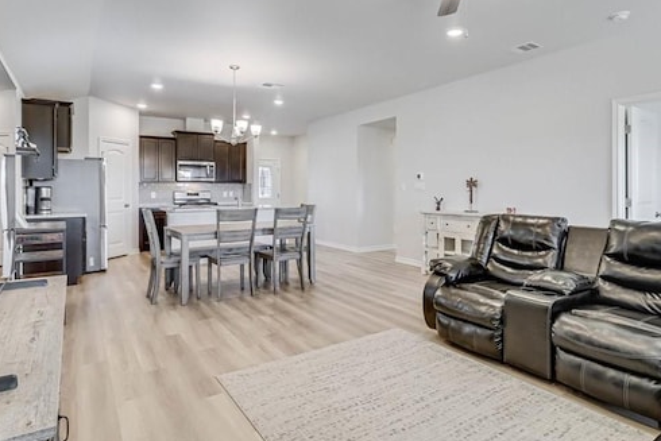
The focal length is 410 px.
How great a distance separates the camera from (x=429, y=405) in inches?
94.8

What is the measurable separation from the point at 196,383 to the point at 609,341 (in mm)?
2506

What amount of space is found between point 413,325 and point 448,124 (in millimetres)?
3433

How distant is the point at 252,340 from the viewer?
3529 mm

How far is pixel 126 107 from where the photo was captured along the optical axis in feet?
25.7

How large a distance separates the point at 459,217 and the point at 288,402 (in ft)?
12.6

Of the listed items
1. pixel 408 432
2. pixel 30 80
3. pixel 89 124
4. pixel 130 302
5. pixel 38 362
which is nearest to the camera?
pixel 38 362

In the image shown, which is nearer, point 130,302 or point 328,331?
point 328,331

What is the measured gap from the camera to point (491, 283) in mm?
3299

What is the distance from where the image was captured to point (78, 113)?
712 centimetres

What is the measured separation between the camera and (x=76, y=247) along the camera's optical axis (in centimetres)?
559

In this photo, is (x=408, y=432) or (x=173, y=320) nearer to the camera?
(x=408, y=432)

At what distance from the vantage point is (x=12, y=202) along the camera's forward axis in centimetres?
345

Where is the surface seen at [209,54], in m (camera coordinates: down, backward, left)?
(-1.92, -4.76, 1.38)

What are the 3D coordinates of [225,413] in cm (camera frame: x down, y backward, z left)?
(108, -243, 58)

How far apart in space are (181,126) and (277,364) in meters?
7.52

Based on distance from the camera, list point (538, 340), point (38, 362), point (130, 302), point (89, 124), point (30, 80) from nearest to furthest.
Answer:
point (38, 362)
point (538, 340)
point (130, 302)
point (30, 80)
point (89, 124)

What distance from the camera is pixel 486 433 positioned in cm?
212

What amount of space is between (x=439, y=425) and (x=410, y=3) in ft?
10.3

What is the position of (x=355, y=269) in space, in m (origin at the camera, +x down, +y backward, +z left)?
(0.76, -6.56, -0.41)

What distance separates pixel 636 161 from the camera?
411 cm

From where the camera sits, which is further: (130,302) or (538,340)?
(130,302)

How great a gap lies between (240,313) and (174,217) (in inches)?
107
